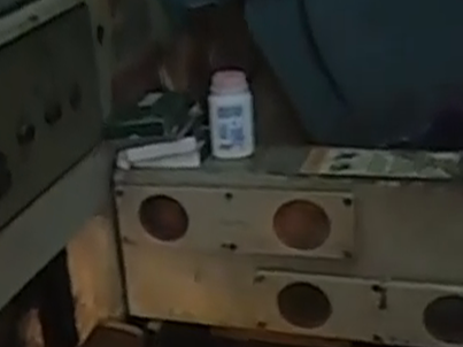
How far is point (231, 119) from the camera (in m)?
0.854
